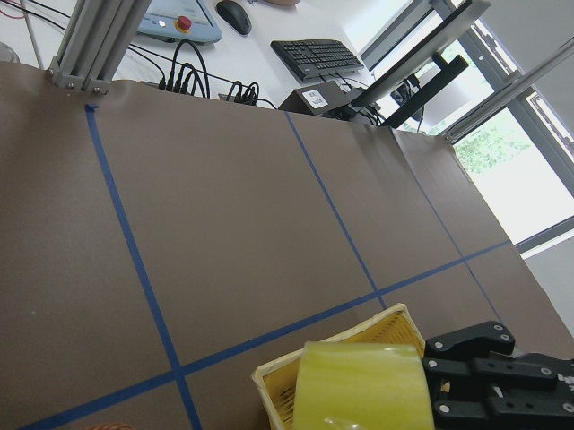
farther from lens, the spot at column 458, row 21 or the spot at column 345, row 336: The spot at column 458, row 21.
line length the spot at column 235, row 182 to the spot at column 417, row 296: 42 cm.
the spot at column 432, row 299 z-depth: 82 cm.
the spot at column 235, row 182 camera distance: 63 cm.
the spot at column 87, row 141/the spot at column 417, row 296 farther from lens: The spot at column 417, row 296.
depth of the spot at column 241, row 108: 75 cm.
